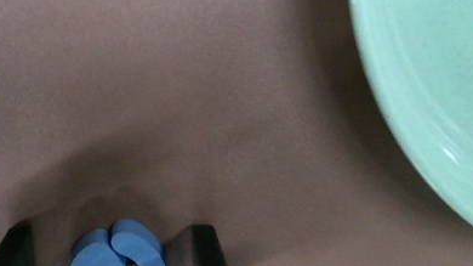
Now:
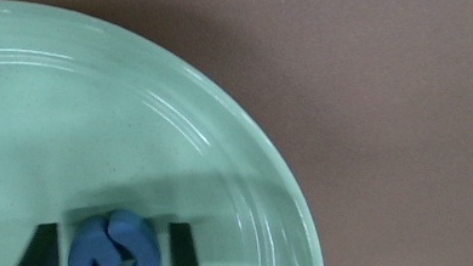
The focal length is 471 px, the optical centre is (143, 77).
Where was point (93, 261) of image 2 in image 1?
moved
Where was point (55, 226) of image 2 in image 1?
on the gripper
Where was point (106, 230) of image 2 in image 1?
moved
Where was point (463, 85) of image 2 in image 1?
out of view
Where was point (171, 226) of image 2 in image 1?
on the gripper
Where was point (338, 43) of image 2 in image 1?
out of view
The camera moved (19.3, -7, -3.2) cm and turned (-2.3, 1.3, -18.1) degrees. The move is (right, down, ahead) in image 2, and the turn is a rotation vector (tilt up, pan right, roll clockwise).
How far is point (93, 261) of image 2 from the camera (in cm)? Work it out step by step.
In image 1: it moved, so can't triangulate
Depth by eye ≈ 15.5 cm
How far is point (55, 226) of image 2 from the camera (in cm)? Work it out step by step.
In image 1: it moves with the camera, so can't triangulate
Depth by eye ≈ 15.5 cm
